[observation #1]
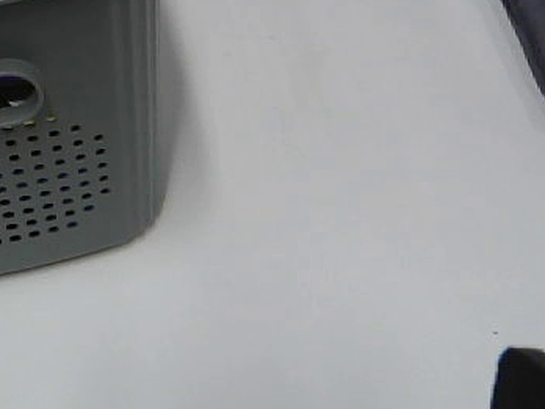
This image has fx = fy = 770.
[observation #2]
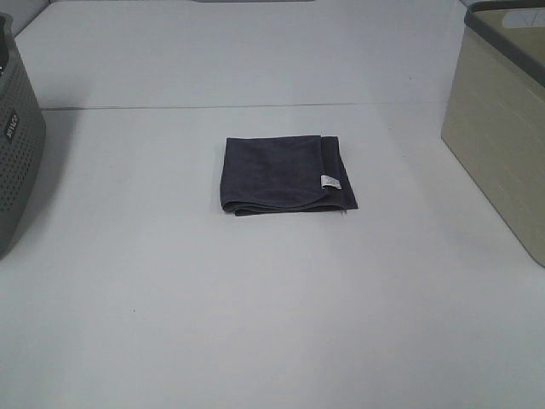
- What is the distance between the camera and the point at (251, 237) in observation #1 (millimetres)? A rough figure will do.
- Close to 445 mm.
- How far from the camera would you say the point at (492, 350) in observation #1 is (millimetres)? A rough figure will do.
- I'd say 400 mm.
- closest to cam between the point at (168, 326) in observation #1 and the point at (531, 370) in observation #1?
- That's the point at (531, 370) in observation #1.
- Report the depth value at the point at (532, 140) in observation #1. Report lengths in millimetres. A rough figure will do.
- That's 508 mm.
